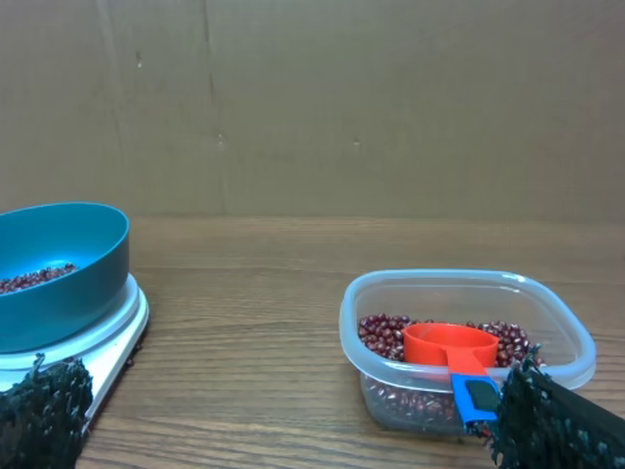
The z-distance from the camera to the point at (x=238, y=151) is 0.599 metres.
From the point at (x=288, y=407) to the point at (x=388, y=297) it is 0.116 metres.
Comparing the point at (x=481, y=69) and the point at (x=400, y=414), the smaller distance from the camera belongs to the point at (x=400, y=414).
